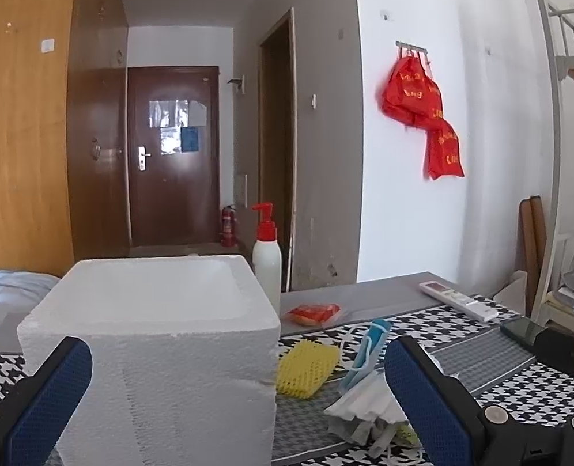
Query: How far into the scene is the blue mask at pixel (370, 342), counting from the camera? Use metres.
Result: Looks like 0.355m.
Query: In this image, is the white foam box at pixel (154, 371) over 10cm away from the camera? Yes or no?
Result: Yes
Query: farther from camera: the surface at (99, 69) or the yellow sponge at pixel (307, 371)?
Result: It's the surface at (99, 69).
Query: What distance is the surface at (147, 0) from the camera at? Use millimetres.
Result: Around 2620mm.
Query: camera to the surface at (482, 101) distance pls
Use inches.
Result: The surface at (482, 101) sits about 69.3in away.
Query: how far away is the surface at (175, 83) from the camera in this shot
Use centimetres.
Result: About 355.3cm from the camera.
